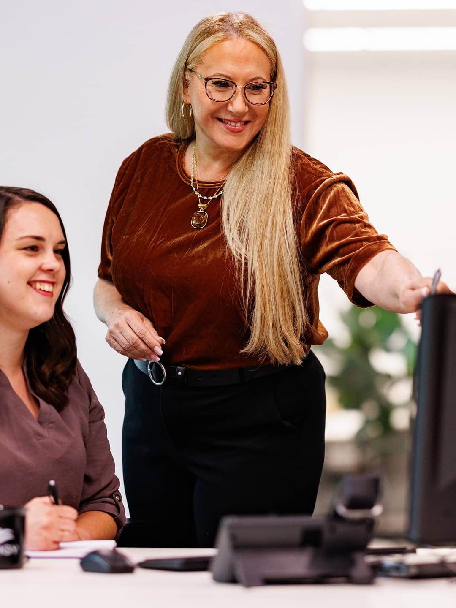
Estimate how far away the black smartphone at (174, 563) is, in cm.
220.1
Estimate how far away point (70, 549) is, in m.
2.337
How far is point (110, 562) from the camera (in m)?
2.180
